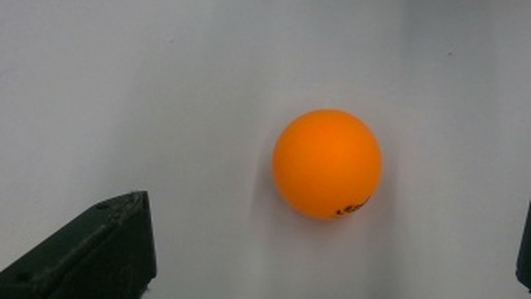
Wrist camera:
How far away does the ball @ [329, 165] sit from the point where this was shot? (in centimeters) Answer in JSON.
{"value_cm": 12.3}
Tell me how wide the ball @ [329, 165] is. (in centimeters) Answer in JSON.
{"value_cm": 3.9}
